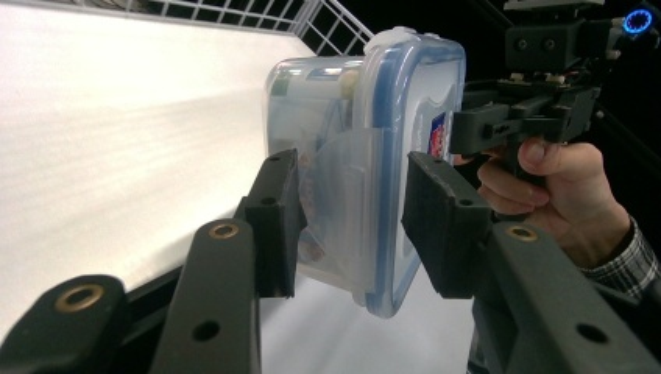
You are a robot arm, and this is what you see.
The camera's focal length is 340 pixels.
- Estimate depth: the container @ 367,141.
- 11.2 centimetres
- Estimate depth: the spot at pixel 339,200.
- 13.3 centimetres
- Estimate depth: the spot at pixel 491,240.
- 7.4 centimetres
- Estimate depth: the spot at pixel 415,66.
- 11.6 centimetres
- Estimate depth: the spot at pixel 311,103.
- 13.4 centimetres
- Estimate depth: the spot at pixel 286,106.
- 14.4 centimetres
